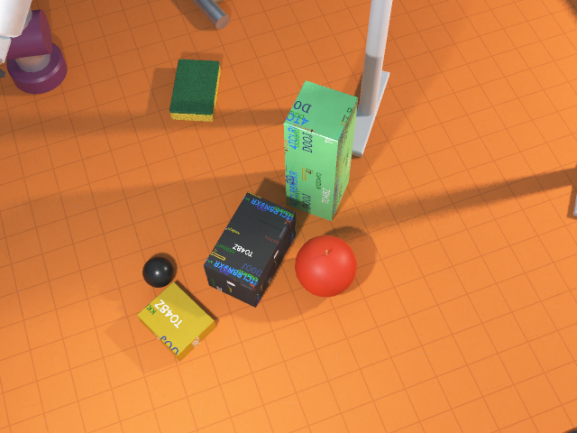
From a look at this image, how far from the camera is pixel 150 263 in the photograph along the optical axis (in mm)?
1003

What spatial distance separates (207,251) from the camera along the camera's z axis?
3.463 feet

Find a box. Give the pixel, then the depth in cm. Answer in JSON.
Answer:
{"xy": [318, 149], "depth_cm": 92.1}

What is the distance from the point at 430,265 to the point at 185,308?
0.341m

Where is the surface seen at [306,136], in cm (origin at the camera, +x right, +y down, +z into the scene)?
(2.2, -9.6, 90.6)

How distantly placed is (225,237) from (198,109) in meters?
0.249

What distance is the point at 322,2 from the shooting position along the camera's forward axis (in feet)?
4.151

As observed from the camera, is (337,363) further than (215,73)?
No

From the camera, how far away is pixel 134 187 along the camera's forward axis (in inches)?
43.50

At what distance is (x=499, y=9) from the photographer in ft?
4.109

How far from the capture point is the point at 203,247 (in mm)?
1058

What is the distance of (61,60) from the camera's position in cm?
117.5

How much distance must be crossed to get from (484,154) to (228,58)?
1.421ft

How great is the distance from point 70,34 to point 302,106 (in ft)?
1.729

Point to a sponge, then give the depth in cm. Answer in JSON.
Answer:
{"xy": [195, 90], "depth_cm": 115.4}

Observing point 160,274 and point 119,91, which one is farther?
point 119,91

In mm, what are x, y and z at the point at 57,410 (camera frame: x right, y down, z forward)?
(-295, 248, 956)

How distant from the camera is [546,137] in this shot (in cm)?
113.5

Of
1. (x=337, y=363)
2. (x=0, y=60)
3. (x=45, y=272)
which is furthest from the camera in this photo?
(x=45, y=272)
